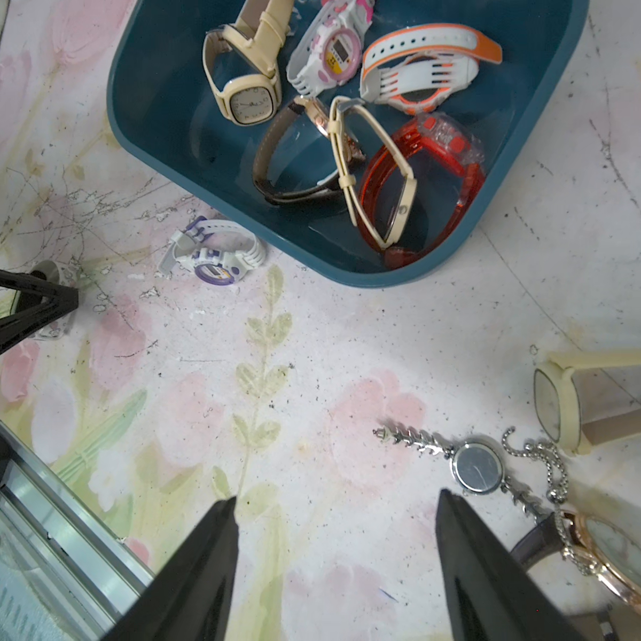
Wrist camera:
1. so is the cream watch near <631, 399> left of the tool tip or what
no
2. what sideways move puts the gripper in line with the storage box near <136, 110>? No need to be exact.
left by 13 centimetres
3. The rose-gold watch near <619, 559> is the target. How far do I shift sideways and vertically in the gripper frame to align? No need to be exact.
right by 12 centimetres, down by 6 centimetres
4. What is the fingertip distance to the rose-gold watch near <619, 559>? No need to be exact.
14 centimetres
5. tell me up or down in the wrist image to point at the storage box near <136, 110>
up
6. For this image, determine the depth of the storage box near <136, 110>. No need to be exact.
24 centimetres
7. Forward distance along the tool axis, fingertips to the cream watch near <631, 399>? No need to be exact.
8 centimetres
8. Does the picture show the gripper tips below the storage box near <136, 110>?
yes
